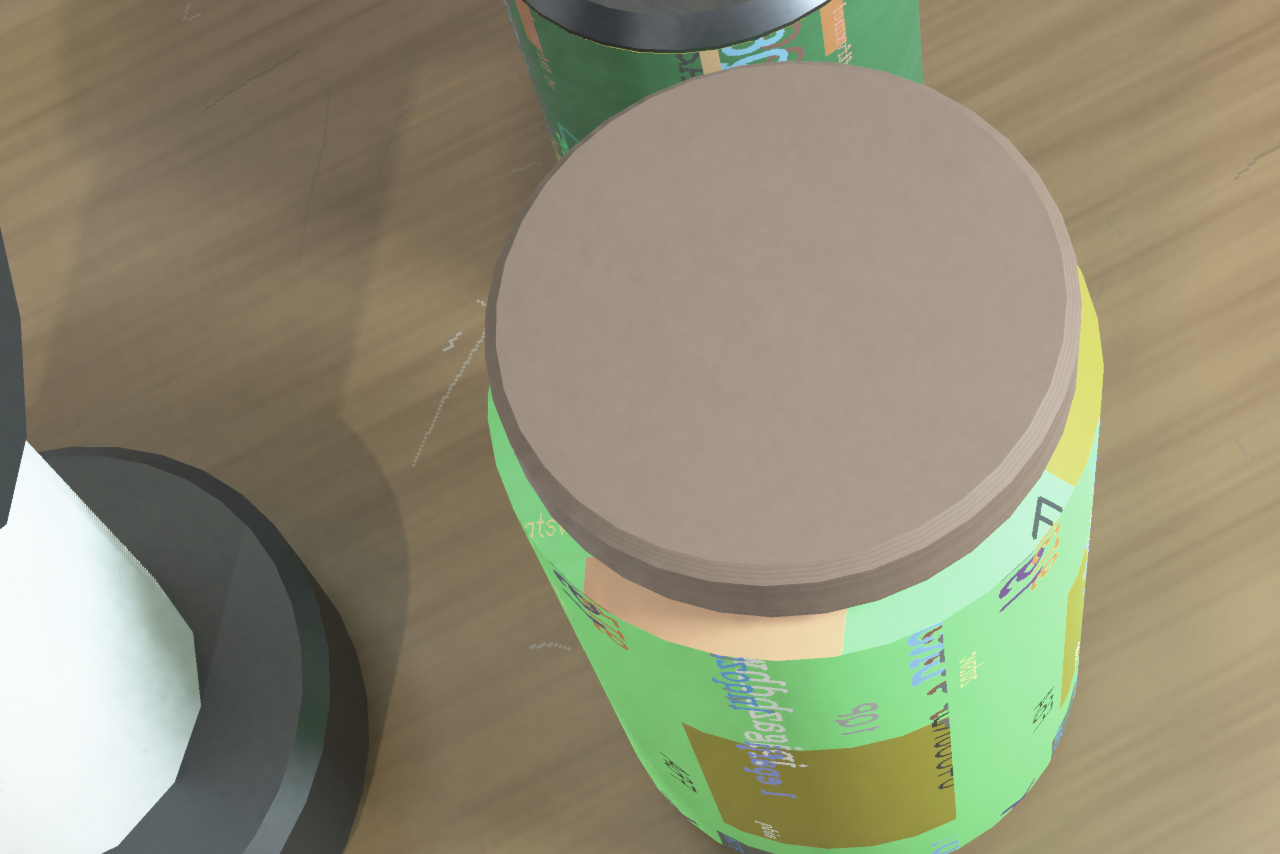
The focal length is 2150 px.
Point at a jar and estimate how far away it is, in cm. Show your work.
Position in the image: (807, 450)
Edge pixels: (495, 457), (1096, 457)
Size in the image = 1096 - 495 = 601 px
True size ≈ 8.3 cm
Distance from the camera = focal length · true size / size in the image = 2150 · 8.3 / 601 = 29.7 cm
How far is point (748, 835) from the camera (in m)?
0.375
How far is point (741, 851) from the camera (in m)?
0.390
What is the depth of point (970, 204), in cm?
28.9
